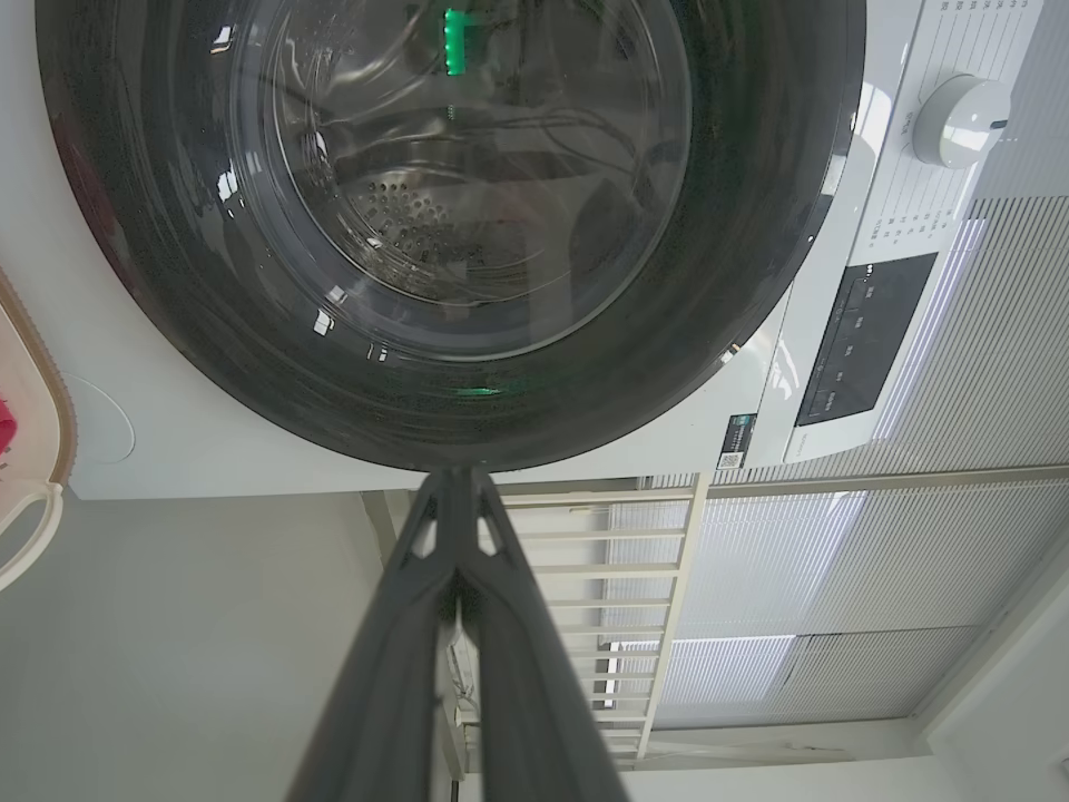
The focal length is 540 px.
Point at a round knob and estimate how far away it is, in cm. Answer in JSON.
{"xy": [959, 120], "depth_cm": 30.2}
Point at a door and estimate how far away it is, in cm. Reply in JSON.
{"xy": [149, 256], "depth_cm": 36.7}
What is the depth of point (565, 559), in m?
1.840
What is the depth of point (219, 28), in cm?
31.3
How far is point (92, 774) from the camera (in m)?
0.601
